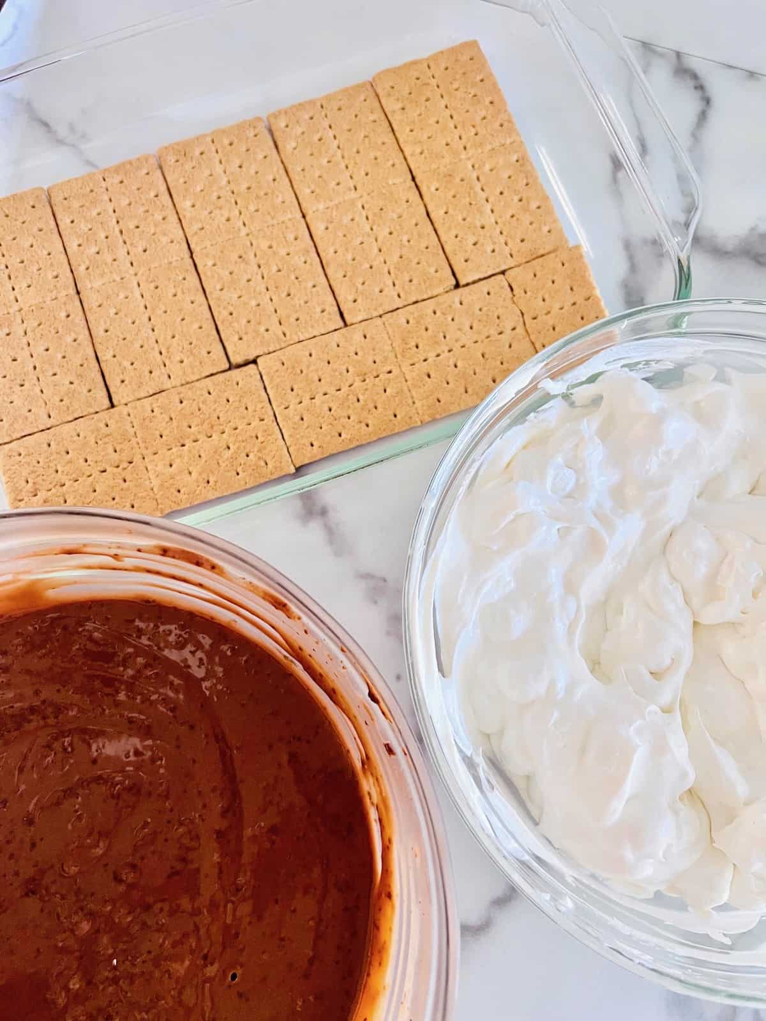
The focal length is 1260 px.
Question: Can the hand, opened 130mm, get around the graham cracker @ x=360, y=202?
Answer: yep

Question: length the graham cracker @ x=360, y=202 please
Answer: approx. 120mm

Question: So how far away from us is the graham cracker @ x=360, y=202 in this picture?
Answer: approx. 682mm

